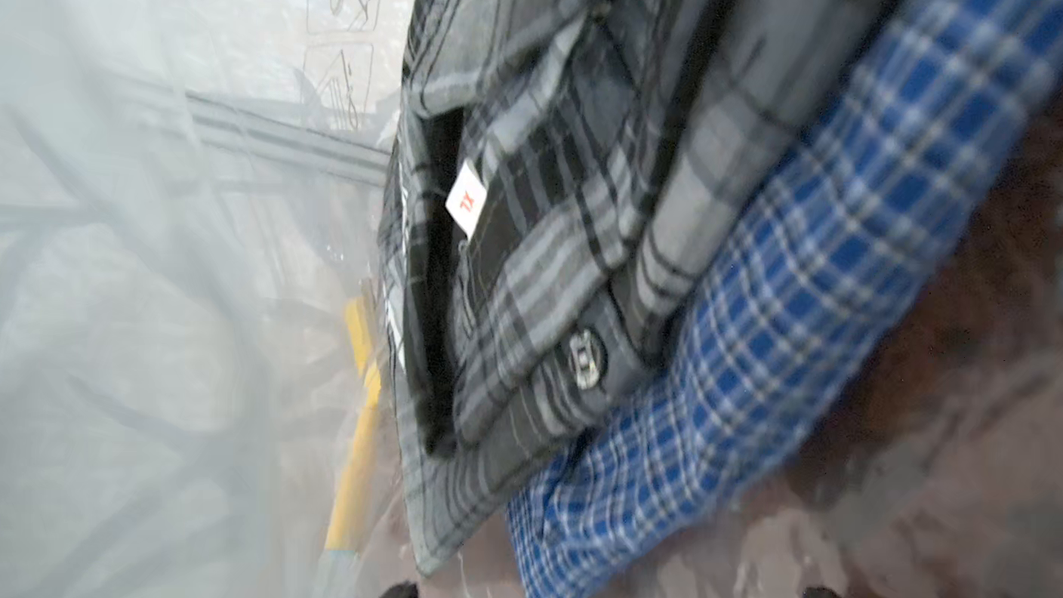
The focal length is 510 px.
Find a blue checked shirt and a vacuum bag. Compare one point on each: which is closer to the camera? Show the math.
Blue checked shirt: at (836, 256), depth ≈ 6.3 cm
Vacuum bag: at (93, 331), depth ≈ 44.5 cm
Compare the depths: 6.3 < 44.5
Closer: blue checked shirt
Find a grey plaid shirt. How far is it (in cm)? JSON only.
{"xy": [602, 135], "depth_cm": 10.7}
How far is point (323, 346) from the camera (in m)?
0.540
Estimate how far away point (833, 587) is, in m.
0.099
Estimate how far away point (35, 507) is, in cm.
41.1
